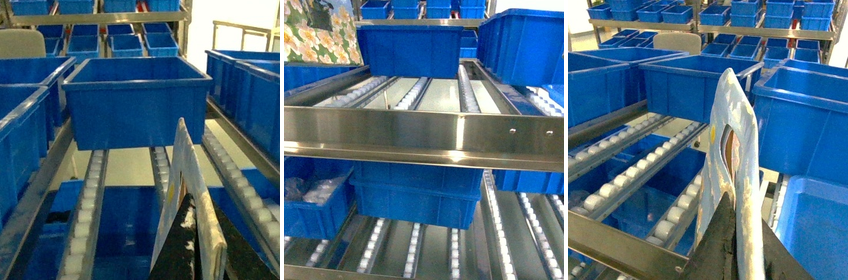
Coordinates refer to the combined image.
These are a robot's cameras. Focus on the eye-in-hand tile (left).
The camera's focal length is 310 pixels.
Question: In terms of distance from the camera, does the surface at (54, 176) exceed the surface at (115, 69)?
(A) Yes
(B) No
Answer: (B) No

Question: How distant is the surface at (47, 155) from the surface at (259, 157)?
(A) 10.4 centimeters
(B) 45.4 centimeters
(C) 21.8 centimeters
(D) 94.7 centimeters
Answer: (B) 45.4 centimeters

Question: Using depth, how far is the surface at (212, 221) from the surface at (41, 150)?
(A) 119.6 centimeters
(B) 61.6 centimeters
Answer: (B) 61.6 centimeters

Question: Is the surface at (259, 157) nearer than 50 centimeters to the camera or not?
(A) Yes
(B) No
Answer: (B) No

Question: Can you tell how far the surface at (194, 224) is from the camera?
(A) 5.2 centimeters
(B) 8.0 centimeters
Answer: (B) 8.0 centimeters

